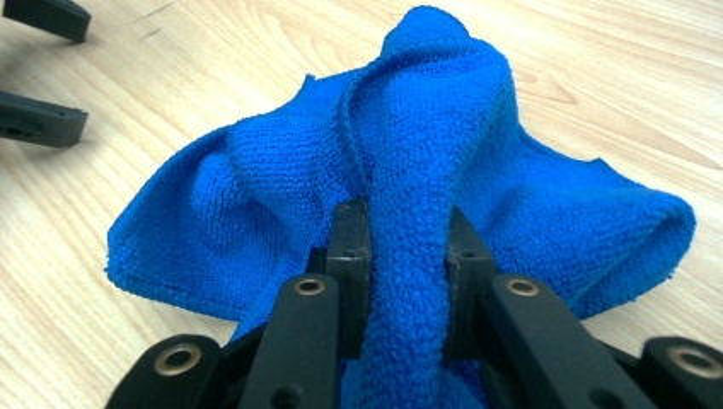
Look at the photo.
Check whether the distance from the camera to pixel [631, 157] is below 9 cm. No.
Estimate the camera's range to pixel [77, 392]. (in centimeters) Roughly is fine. Around 14 cm.
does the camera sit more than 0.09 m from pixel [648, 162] Yes.
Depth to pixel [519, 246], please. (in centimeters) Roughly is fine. The camera is 10 cm from pixel [519, 246].
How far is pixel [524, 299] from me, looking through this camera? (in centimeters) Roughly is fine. Roughly 6 cm.
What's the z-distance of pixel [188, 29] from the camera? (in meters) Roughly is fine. Close to 0.25 m.
